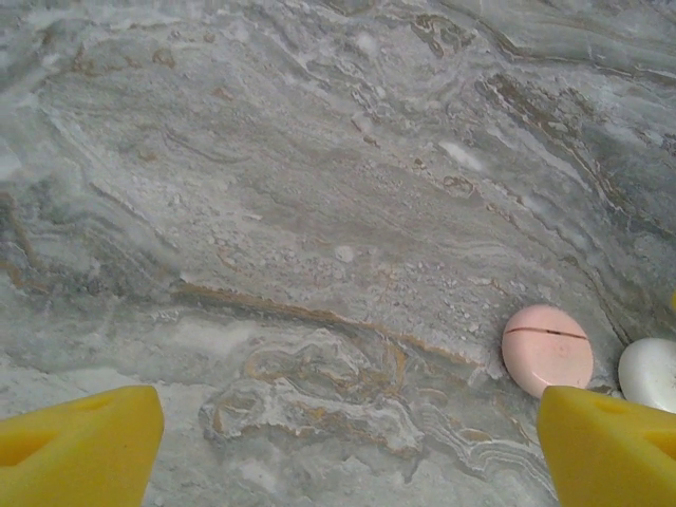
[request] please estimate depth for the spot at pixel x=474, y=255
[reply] I'd estimate 25 centimetres.
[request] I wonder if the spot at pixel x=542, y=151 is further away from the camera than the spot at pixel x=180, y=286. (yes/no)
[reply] yes
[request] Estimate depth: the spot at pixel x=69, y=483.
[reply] That's 7 centimetres.
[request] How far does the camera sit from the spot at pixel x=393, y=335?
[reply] I'd estimate 22 centimetres.
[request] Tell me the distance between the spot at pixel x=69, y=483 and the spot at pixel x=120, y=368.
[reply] Best guess: 13 centimetres.
